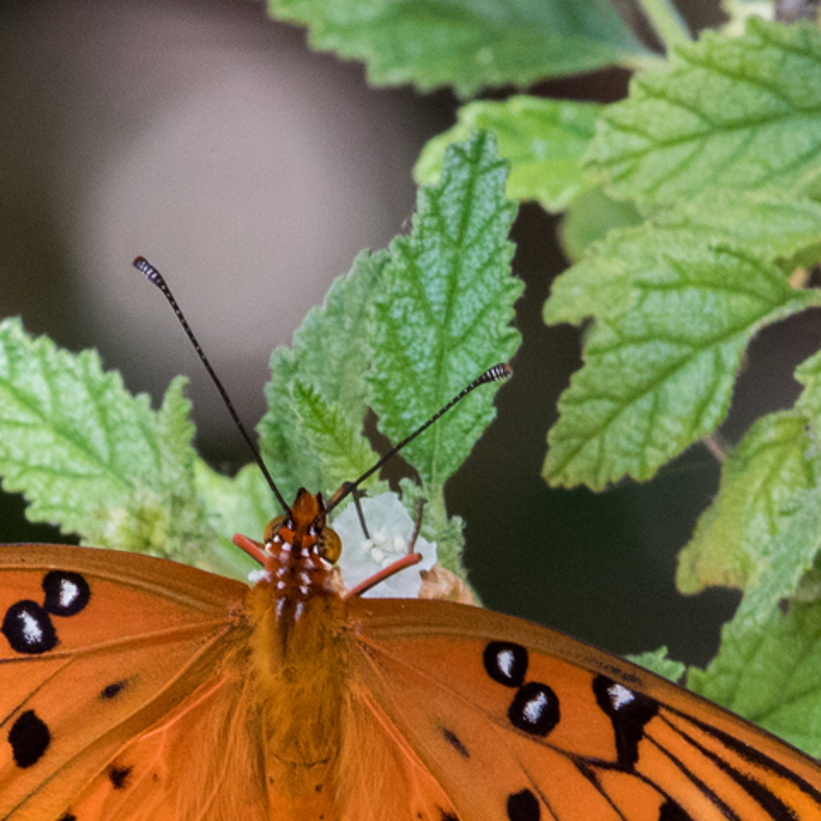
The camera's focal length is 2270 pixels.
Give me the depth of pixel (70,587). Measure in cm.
11.8 cm
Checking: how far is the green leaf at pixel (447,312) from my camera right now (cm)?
11.7 cm
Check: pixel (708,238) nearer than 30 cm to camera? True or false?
True
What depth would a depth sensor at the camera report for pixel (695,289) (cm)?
12.9 cm
